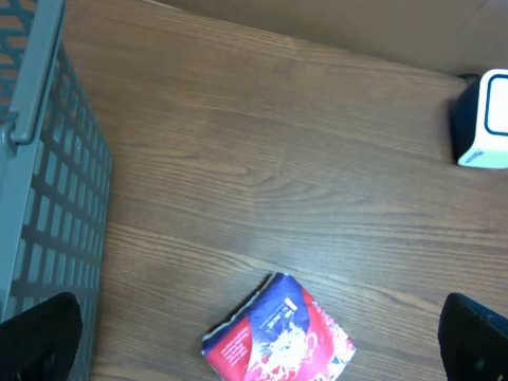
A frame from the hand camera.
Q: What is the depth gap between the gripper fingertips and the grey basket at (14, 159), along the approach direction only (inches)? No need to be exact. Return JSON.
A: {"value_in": 5}
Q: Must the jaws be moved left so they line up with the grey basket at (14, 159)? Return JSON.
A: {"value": true}
